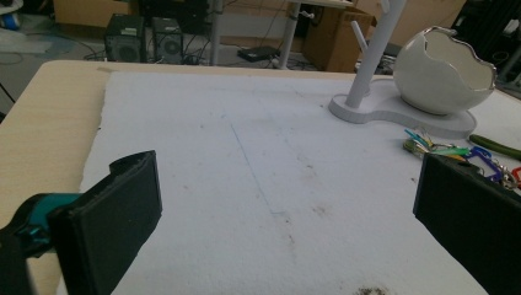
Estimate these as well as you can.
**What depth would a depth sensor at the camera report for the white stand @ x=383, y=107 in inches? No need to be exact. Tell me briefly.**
I'd estimate 15 inches.

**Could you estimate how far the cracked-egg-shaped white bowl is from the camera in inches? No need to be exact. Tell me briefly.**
About 14 inches.

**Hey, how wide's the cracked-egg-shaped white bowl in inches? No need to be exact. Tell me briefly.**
About 5 inches.

